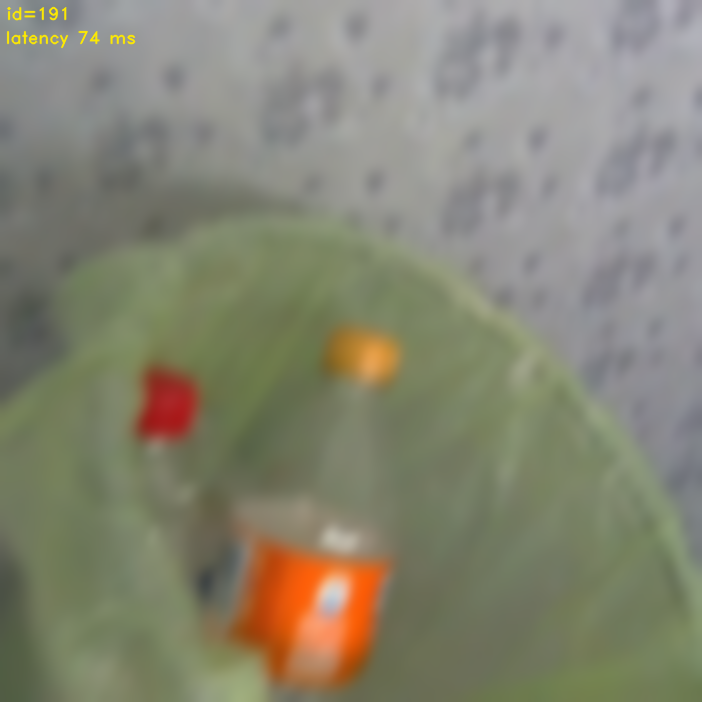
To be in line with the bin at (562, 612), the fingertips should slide 9.4 cm right.
